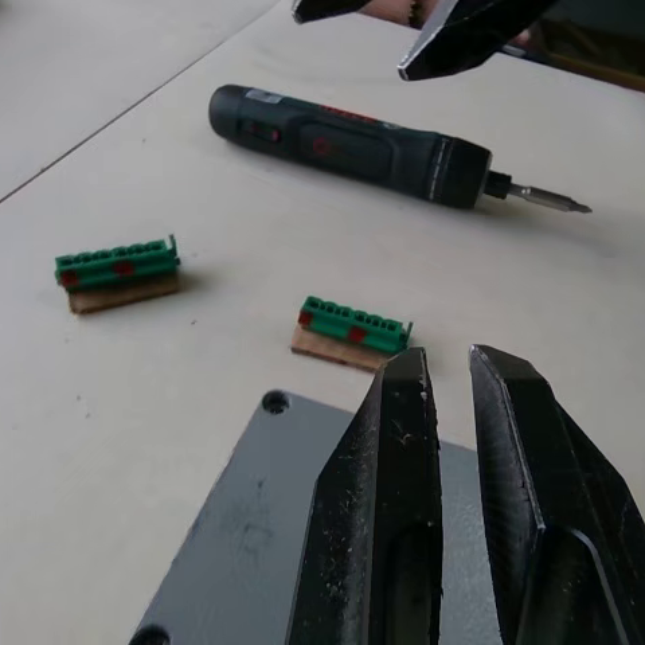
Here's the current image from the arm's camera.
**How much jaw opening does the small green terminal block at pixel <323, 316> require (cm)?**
~1.4 cm.

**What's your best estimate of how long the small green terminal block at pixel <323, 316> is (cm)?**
~4.8 cm.

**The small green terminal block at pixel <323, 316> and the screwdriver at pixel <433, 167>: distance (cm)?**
~12.6 cm.

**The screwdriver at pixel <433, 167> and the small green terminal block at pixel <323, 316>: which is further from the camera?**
The screwdriver.

